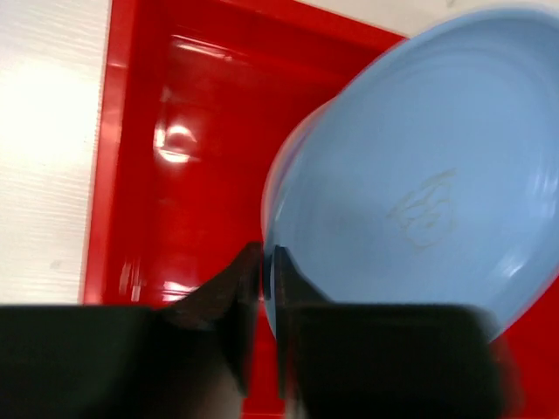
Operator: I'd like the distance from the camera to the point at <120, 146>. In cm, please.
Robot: 20.0 centimetres
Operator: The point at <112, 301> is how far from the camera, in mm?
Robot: 236 millimetres
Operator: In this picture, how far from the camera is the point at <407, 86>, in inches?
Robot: 5.7 inches
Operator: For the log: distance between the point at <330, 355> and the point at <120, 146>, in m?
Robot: 0.202 metres
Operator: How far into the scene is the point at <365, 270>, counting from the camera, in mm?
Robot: 182 millimetres
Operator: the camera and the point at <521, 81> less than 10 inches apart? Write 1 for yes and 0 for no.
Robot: 1
